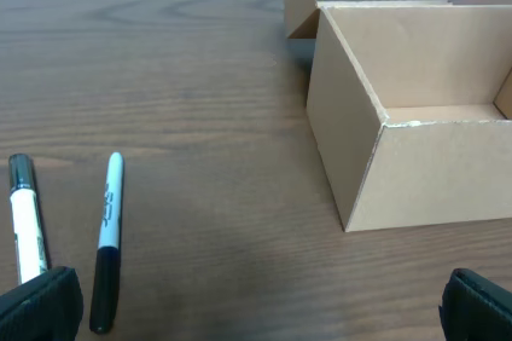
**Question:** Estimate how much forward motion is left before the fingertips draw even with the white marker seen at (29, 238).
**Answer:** Only counting the approach direction, the white marker seen at (29, 238) is forward of the fingertip plane by 11.9 centimetres.

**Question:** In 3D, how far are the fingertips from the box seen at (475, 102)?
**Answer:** From the fingertips, the distance to the box comes to 36.8 centimetres.

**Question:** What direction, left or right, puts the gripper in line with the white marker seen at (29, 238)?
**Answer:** The white marker seen at (29, 238) lies to the gripper's left.

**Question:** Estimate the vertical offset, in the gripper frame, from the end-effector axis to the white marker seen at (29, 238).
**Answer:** For the arm to point straight at the white marker seen at (29, 238), its up/down shift in the tool frame is 8.1 centimetres down.

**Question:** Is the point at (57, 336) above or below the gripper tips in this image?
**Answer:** In the image, the point at (57, 336) is below the gripper tips.

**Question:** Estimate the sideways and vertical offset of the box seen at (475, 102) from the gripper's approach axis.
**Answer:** To center the box seen at (475, 102) on the tool axis, the gripper moves 21.3 centimetres right and 5.4 centimetres down.

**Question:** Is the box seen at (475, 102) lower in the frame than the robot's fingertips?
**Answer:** No.

